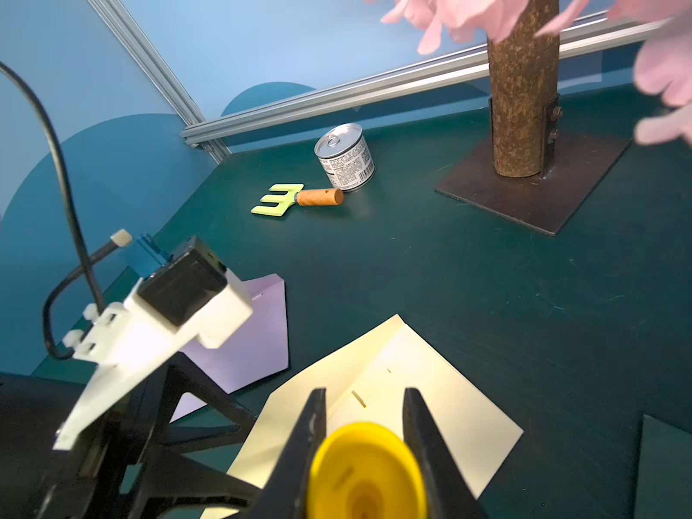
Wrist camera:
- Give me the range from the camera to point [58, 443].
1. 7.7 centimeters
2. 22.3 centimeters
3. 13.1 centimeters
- 3.
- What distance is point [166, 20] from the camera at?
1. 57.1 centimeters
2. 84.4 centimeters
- 1.
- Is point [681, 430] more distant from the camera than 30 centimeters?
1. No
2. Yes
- 1.
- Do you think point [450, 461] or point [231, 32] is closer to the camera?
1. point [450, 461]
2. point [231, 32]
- 1.
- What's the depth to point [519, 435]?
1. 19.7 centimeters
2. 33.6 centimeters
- 1.
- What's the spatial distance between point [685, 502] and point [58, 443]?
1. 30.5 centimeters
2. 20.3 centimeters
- 1.
